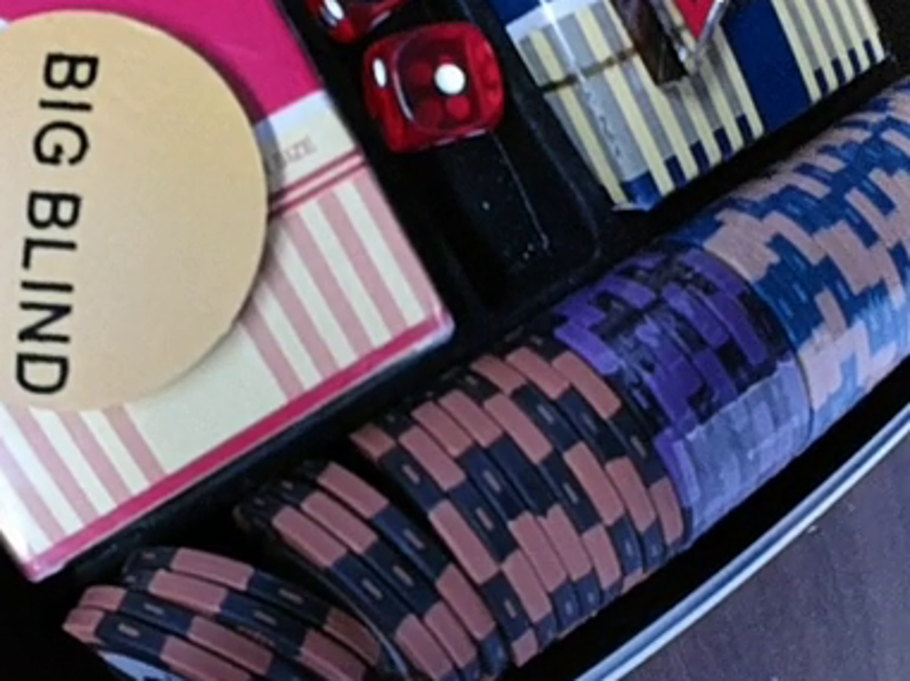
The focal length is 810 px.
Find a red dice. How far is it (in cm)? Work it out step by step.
Location: (435, 89)
Opposite edges: (366, 105), (499, 67)
Span in the image = sqrt((499 - 366)^2 + (105 - 67)^2) = 138 px
True span ≈ 1.9 cm
Depth = focal length * true span / span in the image = 810 * 1.9 / 138 = 11.2 cm
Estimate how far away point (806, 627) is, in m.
0.165
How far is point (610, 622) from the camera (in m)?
0.112
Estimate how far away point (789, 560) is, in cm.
16.0
